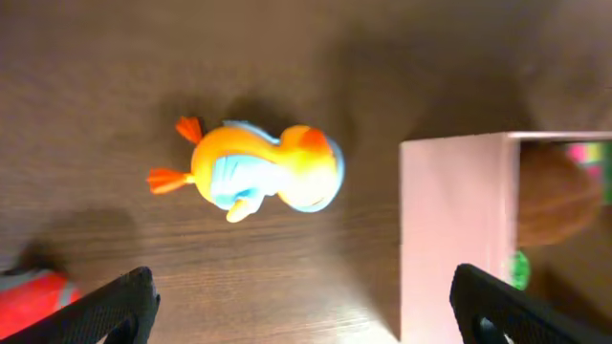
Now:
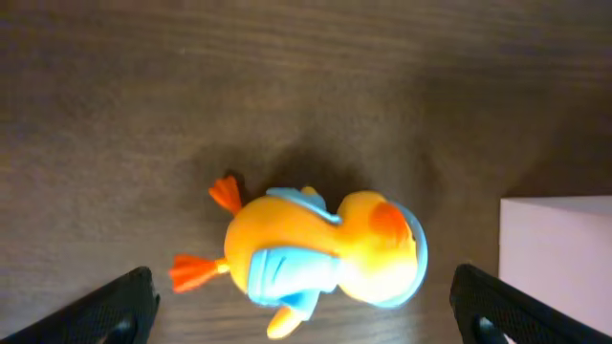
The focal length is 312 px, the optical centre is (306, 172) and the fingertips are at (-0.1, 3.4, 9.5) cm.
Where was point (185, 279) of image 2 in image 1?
[159, 184]
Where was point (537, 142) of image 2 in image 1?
[428, 100]
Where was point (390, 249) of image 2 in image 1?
[316, 159]
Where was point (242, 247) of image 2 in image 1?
[206, 158]
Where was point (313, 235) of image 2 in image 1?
[260, 149]
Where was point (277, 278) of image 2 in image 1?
[233, 176]
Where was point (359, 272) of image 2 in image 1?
[293, 175]
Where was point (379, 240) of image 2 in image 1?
[307, 153]
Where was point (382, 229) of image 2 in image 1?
[309, 145]
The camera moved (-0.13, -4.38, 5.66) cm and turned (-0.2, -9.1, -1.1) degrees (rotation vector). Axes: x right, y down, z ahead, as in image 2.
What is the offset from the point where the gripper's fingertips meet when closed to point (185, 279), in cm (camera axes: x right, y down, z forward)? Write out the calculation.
Match in image 1: (159, 184)
Lens distortion: small
Corrected for the turn = (159, 184) rotated by (0.2, 9.1, 1.1) degrees = (216, 180)
Parallax in y = 180 - 279 = -99 px
Pixels from centre = 180 - 172 = 8 px
Depth = (focal length * move down - pixels from centre * move ahead) / parallax = (312 * (-4.38) - 8 * 5.66) / (-99) = (-1366.56 - 45.28) / (-99) = -1411.84 / (-99) = 14.3 cm
Right of the camera = (x - centre x) * depth / focal length = (185 - 306) * 14.3 / 312 = -5.5 cm
Down from the camera = (y - centre y) * depth / focal length = (279 - 172) * 14.3 / 312 = 4.9 cm
From the fingertips = (right, down, depth) - fingertips = (-5.5, 4.9, 14.3) - (-0.1, 3.4, 9.5) = (-5.4, 1.5, 4.8) cm
If I closed now, would that point be between the fingertips? no
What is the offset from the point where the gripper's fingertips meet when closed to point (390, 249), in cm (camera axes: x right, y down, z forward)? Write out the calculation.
Match in image 1: (316, 159)
Lens distortion: small
Corrected for the turn = (316, 159) rotated by (0.2, 9.1, 1.1) degrees = (367, 158)
Parallax in y = 158 - 249 = -91 px
Pixels from centre = 158 - 172 = -14 px
Depth = (focal length * move down - pixels from centre * move ahead) / parallax = (312 * (-4.38) - (-14) * 5.66) / (-91) = (-1366.56 - (-79.24)) / (-91) = -1287.32 / (-91) = 14.1 cm
Right of the camera = (x - centre x) * depth / focal length = (390 - 306) * 14.1 / 312 = 3.8 cm
Down from the camera = (y - centre y) * depth / focal length = (249 - 172) * 14.1 / 312 = 3.5 cm
From the fingertips = (right, down, depth) - fingertips = (3.8, 3.5, 14.1) - (-0.1, 3.4, 9.5) = (3.9, 0.1, 4.6) cm
If I closed now, would that point be between the fingertips? no
